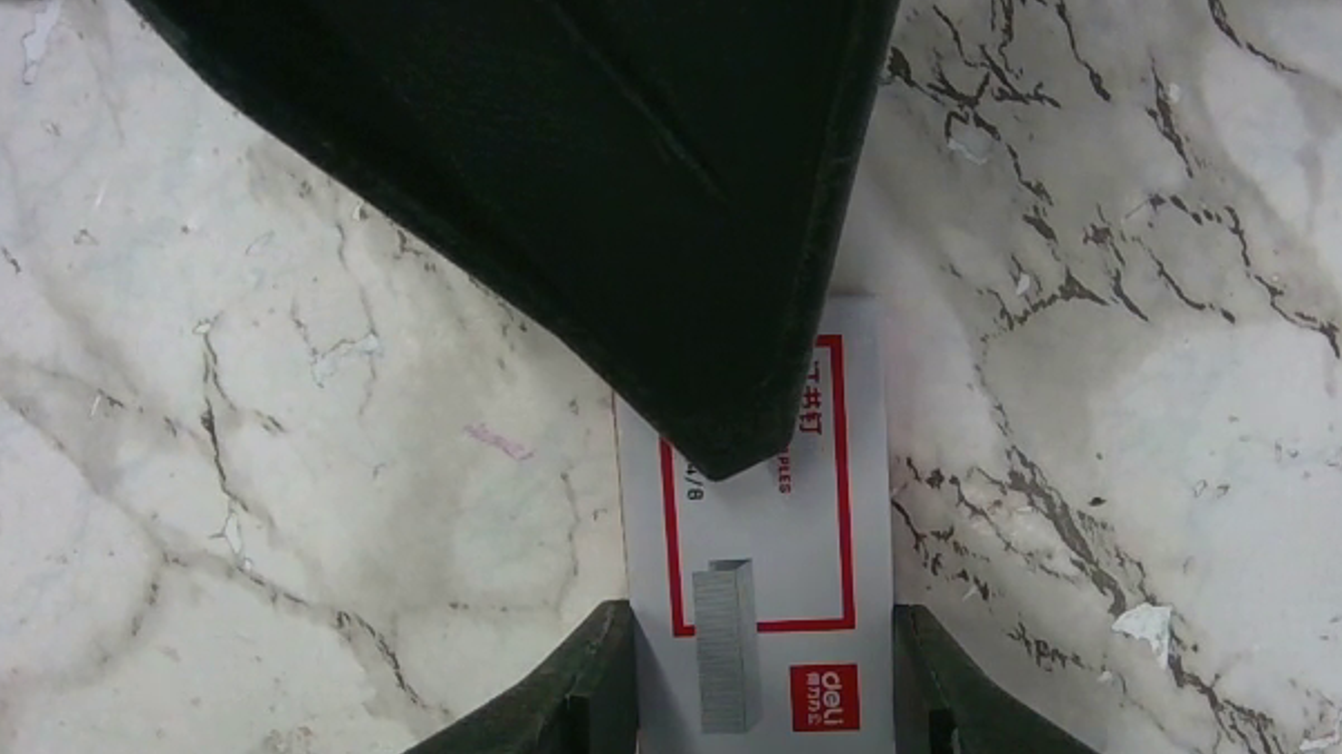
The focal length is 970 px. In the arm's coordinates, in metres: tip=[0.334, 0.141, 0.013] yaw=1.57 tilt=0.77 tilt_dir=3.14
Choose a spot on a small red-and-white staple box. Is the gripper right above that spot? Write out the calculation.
Small red-and-white staple box: at (851, 540)
Where the gripper would land: (775, 623)
Offset right in the picture ~ 0.012 m
Offset up in the picture ~ 0.013 m
Picture right, in the arm's axes = (cos(yaw), sin(yaw)) = (cos(1.57), sin(1.57)) = (0.001, 1.000)
Picture up, in the arm's axes = (-sin(yaw), cos(yaw)) = (-1.000, 0.001)
Move = offset right * picture right + offset up * picture up = 0.012 * (0.001, 1.000) + 0.013 * (-1.000, 0.001) = (-0.013, 0.012) m
New position = tip + move = (0.334, 0.141) + (-0.013, 0.012) = (0.321, 0.153) m
Distance to move = sqrt((-0.013)**2 + 0.012**2) = 0.018 m
Lined up (within 0.02 m)? 0.018 < 0.02, so yes
